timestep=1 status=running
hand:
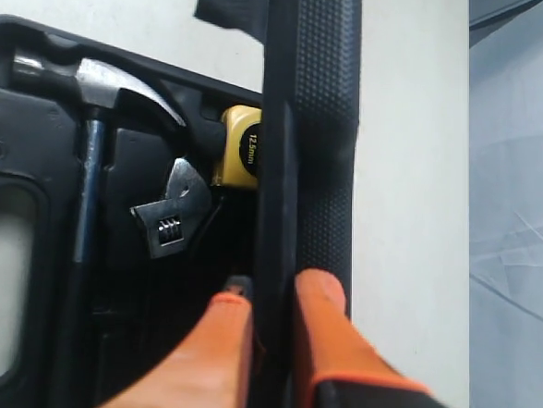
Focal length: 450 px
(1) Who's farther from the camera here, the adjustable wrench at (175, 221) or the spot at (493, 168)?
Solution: the spot at (493, 168)
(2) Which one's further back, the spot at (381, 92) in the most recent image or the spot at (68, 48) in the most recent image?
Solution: the spot at (381, 92) in the most recent image
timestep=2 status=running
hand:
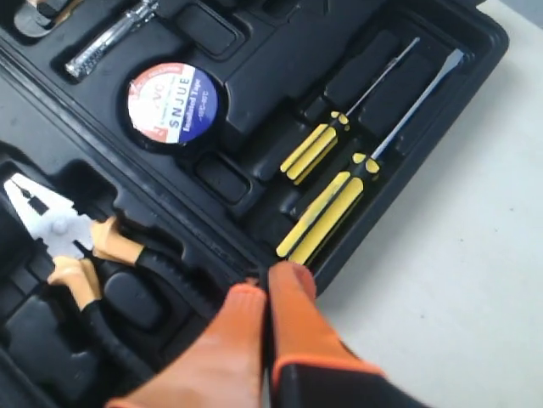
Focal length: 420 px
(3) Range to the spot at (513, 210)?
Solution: about 259 mm
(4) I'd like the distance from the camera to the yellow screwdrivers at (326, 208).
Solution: about 227 mm
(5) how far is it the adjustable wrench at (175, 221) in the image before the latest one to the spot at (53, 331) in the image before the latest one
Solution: about 84 mm
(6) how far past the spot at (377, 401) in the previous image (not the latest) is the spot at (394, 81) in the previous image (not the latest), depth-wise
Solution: about 410 mm
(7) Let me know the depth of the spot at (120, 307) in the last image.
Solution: about 210 mm
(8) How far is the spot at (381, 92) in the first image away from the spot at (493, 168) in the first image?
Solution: about 258 mm
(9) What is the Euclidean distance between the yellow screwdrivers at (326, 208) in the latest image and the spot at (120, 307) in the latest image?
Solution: about 117 mm
